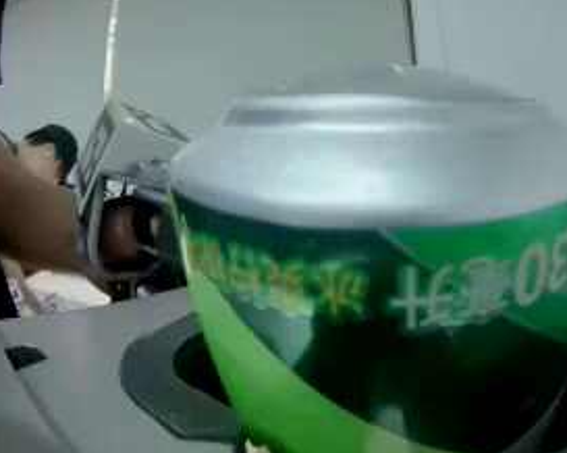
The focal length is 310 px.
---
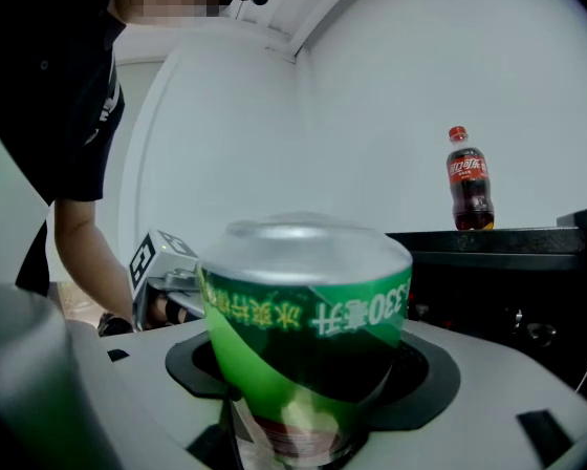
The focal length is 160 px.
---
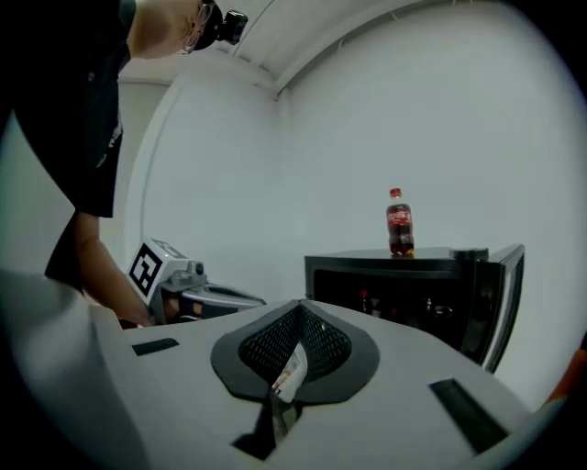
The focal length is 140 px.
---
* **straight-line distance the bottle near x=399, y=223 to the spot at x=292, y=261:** 0.743 m
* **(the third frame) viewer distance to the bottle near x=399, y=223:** 0.272 m
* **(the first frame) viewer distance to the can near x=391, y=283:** 0.066 m
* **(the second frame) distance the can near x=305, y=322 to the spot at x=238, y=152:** 0.921 m
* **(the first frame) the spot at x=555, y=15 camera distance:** 0.688 m
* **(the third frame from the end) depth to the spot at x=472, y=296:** 0.062 m
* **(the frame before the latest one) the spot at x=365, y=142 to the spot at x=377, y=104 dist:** 0.195 m
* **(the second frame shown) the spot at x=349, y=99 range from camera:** 0.644 m
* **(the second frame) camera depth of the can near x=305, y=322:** 0.065 m
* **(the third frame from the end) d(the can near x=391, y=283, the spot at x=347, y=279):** 0.009 m
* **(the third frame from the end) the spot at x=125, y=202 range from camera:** 0.198 m
